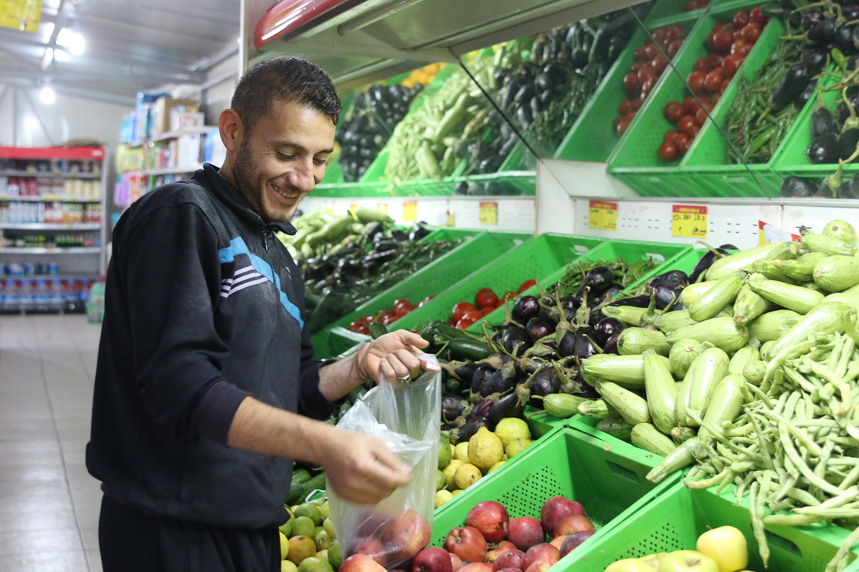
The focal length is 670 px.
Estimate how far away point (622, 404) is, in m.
1.874
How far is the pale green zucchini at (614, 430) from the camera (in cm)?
193.0
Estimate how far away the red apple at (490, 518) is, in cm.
181.4
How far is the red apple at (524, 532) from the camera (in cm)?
181.6
